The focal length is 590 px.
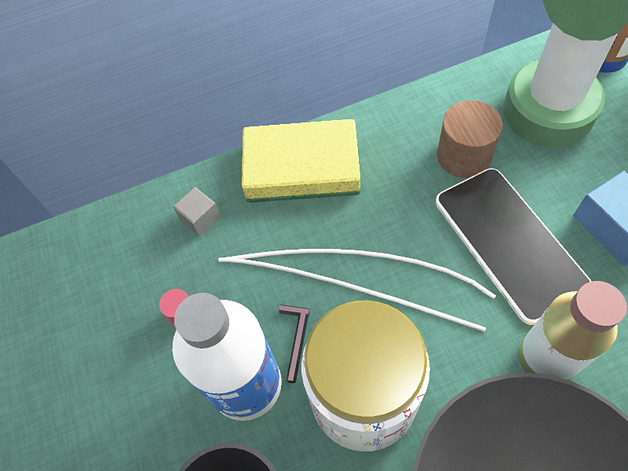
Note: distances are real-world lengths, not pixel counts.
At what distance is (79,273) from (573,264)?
1.434ft

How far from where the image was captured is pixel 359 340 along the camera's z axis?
37.6 cm

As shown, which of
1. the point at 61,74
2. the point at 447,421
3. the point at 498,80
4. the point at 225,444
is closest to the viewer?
the point at 225,444

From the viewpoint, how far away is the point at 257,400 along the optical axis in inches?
16.92

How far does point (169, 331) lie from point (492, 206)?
0.31m

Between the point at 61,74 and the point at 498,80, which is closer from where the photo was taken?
the point at 498,80

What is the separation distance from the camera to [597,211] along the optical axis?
1.634 ft

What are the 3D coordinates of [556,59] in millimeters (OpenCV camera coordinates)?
(206, -150, 502)

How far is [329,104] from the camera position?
41.40 inches

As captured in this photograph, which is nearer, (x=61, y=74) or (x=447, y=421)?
(x=447, y=421)

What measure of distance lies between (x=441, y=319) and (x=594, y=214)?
160 millimetres

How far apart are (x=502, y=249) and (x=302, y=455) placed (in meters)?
0.24

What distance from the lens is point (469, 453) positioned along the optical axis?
1.434 feet

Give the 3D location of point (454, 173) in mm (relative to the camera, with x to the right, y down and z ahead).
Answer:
(132, -59, 557)

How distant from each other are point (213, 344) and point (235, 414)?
12.2cm

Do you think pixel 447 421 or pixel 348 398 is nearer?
pixel 348 398

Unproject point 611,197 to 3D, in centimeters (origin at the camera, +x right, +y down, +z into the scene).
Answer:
(25.1, -3.2, 49.6)

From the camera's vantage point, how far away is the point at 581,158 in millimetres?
561

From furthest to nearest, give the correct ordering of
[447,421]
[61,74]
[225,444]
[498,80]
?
[61,74]
[498,80]
[447,421]
[225,444]

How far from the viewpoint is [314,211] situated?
21.77 inches

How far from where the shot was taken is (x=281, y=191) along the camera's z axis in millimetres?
547

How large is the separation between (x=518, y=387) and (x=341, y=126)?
0.920 ft

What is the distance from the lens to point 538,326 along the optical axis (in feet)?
1.40
